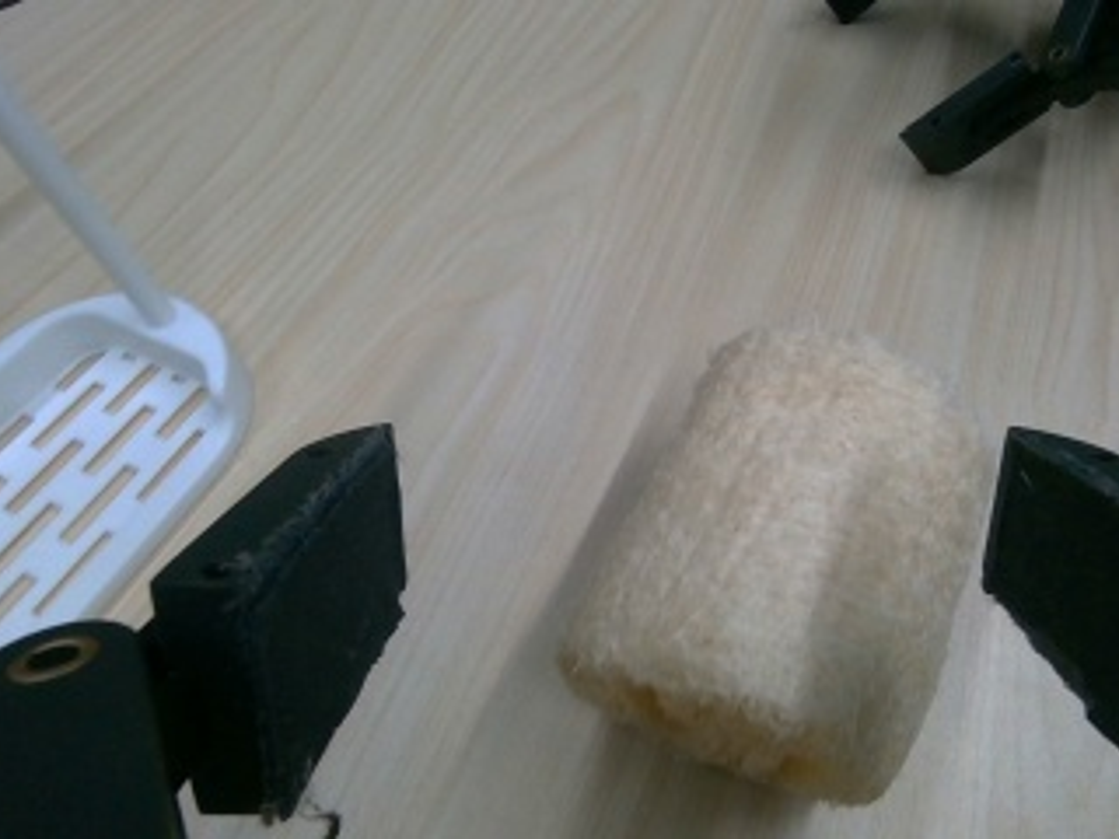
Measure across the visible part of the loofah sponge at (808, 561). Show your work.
Real size ≈ 5.8 cm
Opposite edges: (648, 481), (949, 631)
Size in pixels = sqrt((949 - 648)^2 + (631 - 481)^2) = 336 px
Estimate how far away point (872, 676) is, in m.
0.114
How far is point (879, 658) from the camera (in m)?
0.116
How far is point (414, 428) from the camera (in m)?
0.201
